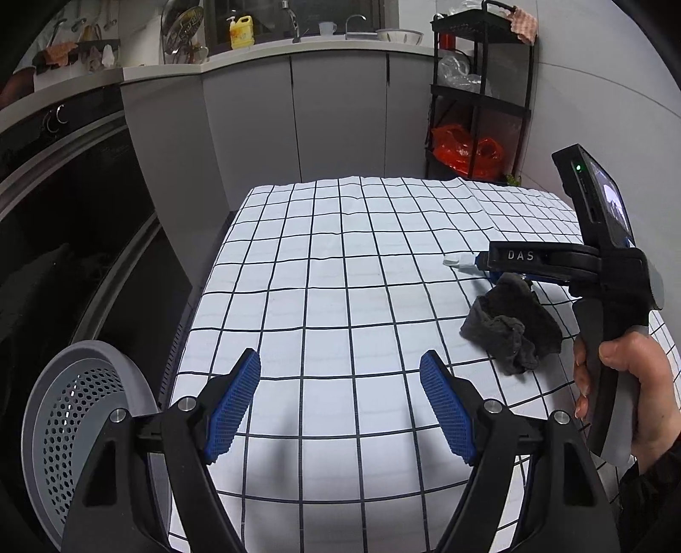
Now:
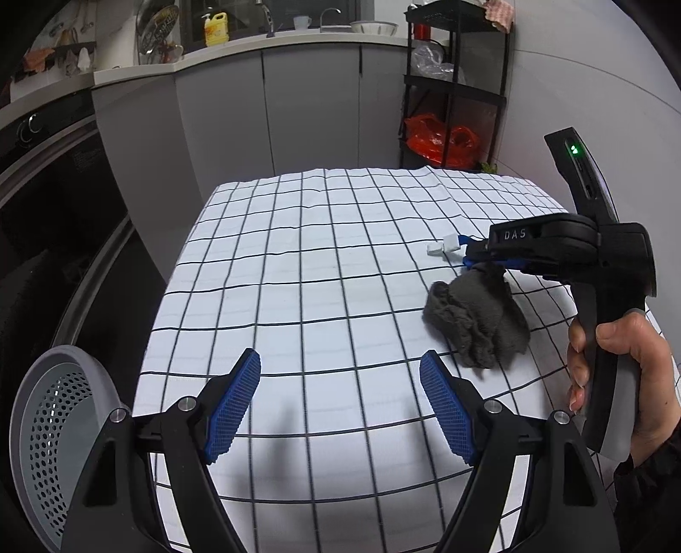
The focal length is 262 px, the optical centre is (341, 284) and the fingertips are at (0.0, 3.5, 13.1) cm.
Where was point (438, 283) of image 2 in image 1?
[479, 293]
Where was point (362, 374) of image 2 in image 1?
[408, 379]
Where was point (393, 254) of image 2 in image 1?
[432, 263]
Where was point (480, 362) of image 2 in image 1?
[524, 365]
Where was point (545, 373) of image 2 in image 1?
[571, 380]
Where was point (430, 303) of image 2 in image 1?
[474, 311]
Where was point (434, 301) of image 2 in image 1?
[477, 309]
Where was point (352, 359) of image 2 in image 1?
[397, 364]
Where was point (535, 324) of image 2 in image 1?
[564, 333]
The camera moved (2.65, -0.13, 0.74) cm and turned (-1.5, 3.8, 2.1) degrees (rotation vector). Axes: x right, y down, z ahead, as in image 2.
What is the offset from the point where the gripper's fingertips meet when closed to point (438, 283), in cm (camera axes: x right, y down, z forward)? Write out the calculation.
In image 1: (479, 293)
Lens distortion: too large to triangulate
Depth by eye ≈ 18.8 cm
Right of the camera ≈ 7.3 cm
Down from the camera ≈ -0.1 cm
Offset = (right, down, depth) - fingertips = (7.3, -0.1, 18.8) - (0.0, 3.5, 13.1) = (7.3, -3.6, 5.7) cm
Would the fingertips close on that exact spot? no
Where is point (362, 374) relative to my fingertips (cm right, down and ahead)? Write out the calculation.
In image 1: (408, 379)
Lens distortion: too large to triangulate
Depth by eye ≈ 18.2 cm
Right of the camera ≈ 1.5 cm
Down from the camera ≈ 6.5 cm
Offset = (right, down, depth) - fingertips = (1.5, 6.5, 18.2) - (0.0, 3.5, 13.1) = (1.5, 3.0, 5.1) cm
Would the fingertips close on that exact spot? no
